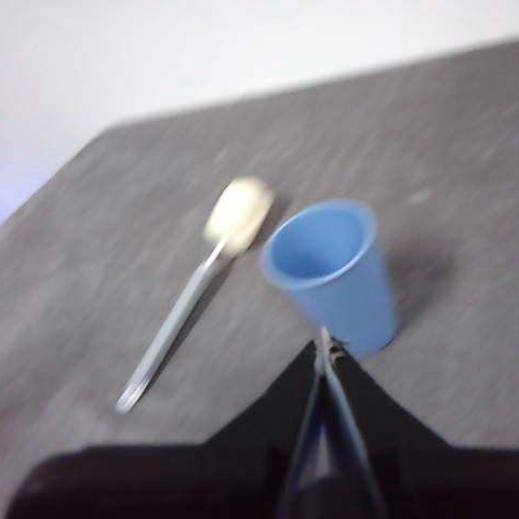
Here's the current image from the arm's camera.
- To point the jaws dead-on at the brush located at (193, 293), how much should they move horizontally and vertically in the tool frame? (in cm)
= 13.6 left, 14.6 down
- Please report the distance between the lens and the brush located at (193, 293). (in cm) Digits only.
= 50.7
